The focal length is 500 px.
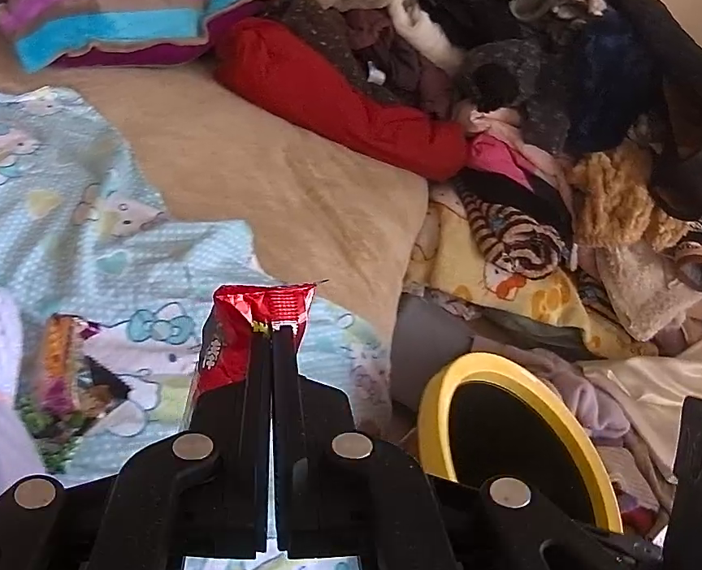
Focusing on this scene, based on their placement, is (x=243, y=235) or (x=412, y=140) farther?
(x=412, y=140)

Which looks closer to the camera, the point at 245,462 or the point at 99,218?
the point at 245,462

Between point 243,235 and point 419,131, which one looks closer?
point 243,235

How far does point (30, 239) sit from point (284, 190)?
35.8 cm

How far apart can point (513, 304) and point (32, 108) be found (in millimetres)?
906

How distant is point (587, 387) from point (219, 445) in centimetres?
81.7

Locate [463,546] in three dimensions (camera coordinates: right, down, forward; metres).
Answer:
(0.020, 0.043, 0.073)

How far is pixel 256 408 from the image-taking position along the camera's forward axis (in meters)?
0.094

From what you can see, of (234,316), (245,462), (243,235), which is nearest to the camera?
(245,462)

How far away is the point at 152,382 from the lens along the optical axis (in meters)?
0.302

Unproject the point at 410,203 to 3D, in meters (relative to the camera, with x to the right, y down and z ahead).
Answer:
(0.106, -0.140, 0.863)

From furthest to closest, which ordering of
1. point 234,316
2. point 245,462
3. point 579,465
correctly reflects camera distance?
point 579,465 → point 234,316 → point 245,462

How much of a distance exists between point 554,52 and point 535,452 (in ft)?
2.737

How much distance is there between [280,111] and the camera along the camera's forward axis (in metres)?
0.823

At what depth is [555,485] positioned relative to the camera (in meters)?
0.484

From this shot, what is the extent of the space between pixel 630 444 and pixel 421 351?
46.2 cm

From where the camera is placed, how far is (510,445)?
516mm

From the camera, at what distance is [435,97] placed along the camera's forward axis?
992 mm

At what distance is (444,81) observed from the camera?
98.4 centimetres

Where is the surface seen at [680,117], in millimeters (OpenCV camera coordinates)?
(632, -282, 749)

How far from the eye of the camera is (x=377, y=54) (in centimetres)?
93.1

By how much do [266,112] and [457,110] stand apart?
41.2 cm

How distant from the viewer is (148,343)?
33.6 centimetres
